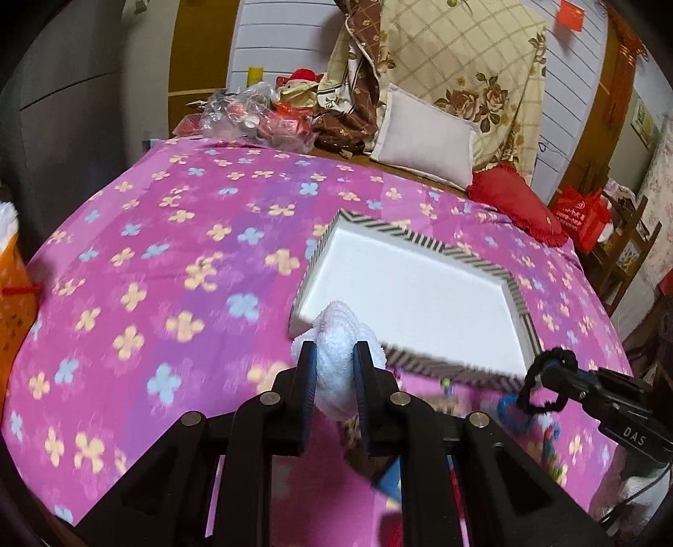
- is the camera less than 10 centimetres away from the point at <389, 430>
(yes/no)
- yes
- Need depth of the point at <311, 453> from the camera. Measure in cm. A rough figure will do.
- Roughly 19 centimetres.
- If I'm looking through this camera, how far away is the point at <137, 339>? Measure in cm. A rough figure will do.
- Around 22 centimetres.
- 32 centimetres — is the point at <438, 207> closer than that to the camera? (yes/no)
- no
